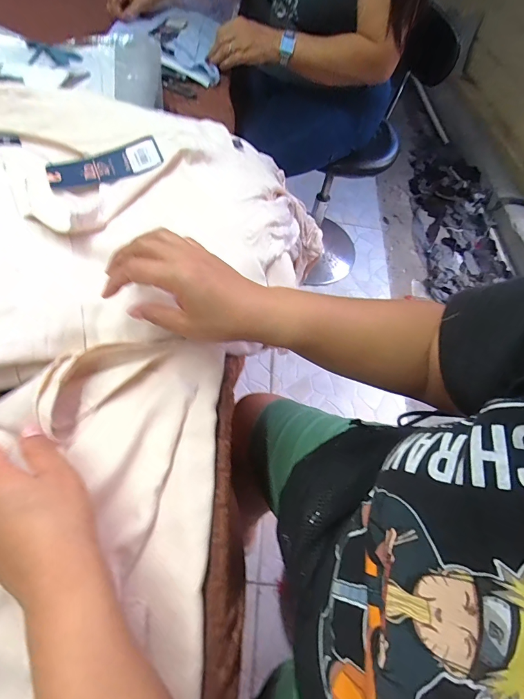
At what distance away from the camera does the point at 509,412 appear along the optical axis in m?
0.190

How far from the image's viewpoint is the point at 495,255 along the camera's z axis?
1553 millimetres

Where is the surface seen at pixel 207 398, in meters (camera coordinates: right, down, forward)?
(-0.052, 0.047, 0.352)

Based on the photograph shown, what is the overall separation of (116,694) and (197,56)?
0.924 m

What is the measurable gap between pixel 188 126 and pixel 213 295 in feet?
0.980

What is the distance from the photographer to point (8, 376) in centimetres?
32.1

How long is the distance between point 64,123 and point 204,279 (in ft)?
1.020

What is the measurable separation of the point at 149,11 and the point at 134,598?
1.011 meters

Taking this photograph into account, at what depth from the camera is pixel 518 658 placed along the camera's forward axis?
153 millimetres

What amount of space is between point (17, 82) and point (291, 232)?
1.166 ft

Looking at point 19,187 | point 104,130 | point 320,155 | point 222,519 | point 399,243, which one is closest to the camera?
point 222,519

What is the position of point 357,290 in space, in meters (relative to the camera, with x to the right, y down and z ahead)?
(0.359, -0.222, 1.376)

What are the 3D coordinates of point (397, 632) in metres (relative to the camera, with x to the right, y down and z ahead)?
(0.074, 0.155, 0.200)

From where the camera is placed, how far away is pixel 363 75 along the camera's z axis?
0.795 meters

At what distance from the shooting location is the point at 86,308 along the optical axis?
1.114ft

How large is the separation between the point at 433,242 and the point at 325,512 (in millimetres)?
1544

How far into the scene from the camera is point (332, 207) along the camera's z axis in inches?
62.66

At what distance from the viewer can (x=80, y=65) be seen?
551 millimetres

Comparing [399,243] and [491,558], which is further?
[399,243]

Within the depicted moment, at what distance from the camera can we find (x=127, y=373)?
0.345 meters

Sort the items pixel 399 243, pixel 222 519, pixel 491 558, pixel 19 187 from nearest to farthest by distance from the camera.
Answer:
pixel 491 558, pixel 222 519, pixel 19 187, pixel 399 243

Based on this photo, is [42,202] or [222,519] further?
[42,202]

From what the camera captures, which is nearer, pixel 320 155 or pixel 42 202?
pixel 42 202
